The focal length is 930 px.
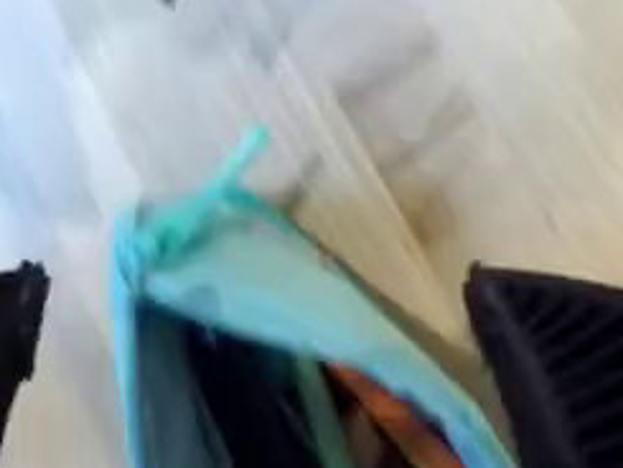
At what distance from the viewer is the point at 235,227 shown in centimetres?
34.0

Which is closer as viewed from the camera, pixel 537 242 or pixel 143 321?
pixel 143 321

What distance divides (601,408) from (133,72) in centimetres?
30.5

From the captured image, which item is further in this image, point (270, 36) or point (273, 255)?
point (270, 36)

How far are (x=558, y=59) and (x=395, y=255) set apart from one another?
0.318 feet

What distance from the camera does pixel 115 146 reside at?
0.402m

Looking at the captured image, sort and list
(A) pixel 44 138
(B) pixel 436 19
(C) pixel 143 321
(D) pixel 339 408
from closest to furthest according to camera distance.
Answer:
(C) pixel 143 321 → (D) pixel 339 408 → (B) pixel 436 19 → (A) pixel 44 138

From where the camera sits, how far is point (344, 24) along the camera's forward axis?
15.03 inches

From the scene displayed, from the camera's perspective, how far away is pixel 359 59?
379 millimetres

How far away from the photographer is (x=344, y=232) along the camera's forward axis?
375mm

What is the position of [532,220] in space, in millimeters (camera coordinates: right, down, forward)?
(83, -5, 357)

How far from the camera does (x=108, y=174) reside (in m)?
0.402

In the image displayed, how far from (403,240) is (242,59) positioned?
102 mm

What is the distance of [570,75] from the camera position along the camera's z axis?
0.359 metres

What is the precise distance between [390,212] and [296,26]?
0.288 feet

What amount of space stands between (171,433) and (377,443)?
0.236 feet

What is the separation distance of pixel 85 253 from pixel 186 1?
118mm

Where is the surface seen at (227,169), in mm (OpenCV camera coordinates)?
(-34, -26, 370)

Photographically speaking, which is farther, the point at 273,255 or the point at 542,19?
the point at 542,19

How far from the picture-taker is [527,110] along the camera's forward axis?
0.362 meters

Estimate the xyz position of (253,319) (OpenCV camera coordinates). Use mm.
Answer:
(-18, 26, 289)

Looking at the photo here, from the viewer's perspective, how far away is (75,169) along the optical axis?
1.333 ft

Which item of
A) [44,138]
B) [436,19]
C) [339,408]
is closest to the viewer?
[339,408]
